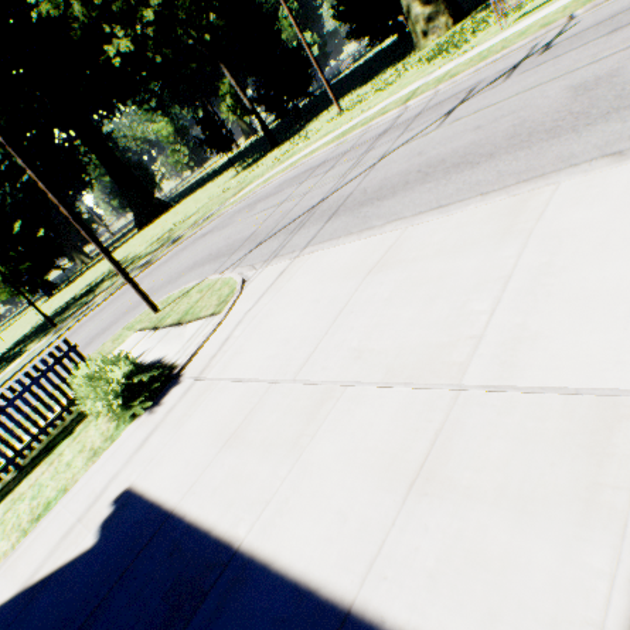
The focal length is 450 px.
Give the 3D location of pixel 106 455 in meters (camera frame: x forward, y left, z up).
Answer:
(6.56, 3.17, -2.14)

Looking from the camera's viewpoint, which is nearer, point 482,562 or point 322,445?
point 482,562

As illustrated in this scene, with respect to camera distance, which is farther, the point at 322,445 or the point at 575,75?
the point at 575,75

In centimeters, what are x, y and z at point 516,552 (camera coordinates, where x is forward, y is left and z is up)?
(244, -110, -131)

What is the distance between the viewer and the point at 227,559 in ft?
11.5

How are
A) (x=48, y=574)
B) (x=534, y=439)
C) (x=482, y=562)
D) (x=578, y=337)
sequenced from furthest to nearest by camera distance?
1. (x=48, y=574)
2. (x=578, y=337)
3. (x=534, y=439)
4. (x=482, y=562)

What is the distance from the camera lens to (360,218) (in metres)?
8.78

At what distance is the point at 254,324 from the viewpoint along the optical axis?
290 inches

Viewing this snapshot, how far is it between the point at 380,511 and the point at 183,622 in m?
1.76

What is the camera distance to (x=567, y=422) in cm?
295

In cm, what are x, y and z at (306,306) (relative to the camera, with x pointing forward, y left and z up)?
(674, 14, 10)

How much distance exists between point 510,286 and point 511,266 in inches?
12.9

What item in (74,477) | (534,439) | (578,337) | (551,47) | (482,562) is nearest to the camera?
(482,562)

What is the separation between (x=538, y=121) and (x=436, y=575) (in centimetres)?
742

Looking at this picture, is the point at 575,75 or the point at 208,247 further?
the point at 208,247

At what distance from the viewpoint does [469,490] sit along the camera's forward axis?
9.53ft

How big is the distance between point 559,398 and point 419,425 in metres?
1.01

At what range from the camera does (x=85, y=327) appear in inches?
704

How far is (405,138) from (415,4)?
20.7m

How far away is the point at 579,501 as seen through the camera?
2.50 m

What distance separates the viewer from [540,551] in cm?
238

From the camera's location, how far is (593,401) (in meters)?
2.97

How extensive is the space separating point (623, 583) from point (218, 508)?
316cm
